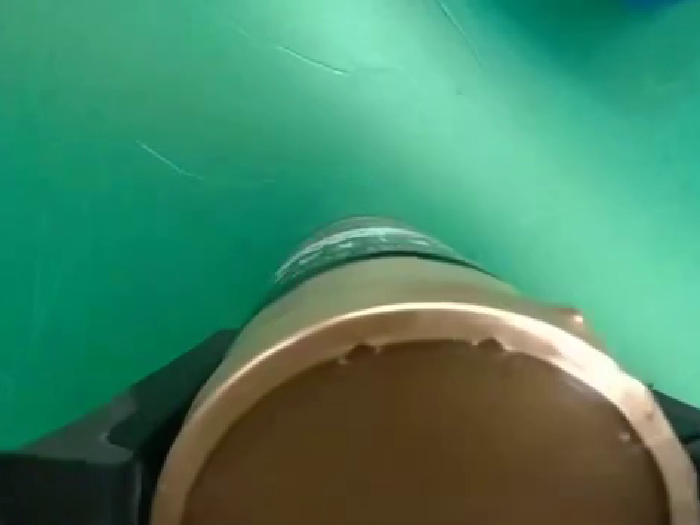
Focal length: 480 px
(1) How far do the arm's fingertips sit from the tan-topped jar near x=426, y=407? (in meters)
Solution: 0.052
